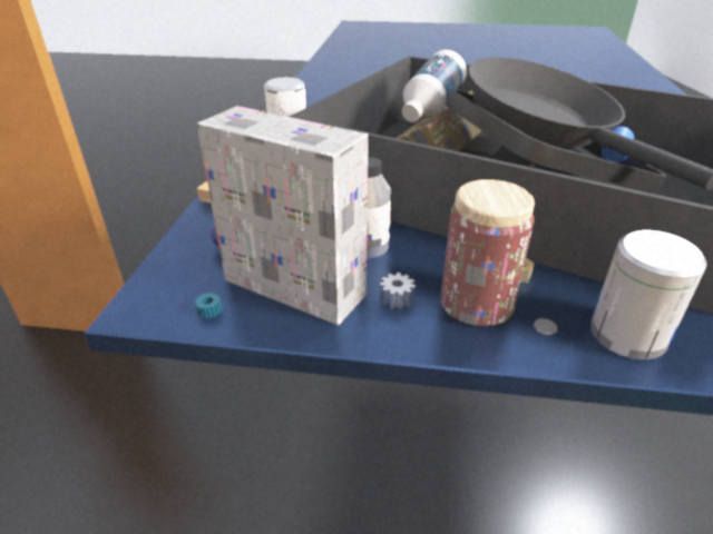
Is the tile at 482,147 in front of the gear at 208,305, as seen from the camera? no
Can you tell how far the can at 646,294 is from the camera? about 47.7 cm
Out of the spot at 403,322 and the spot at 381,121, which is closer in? the spot at 403,322
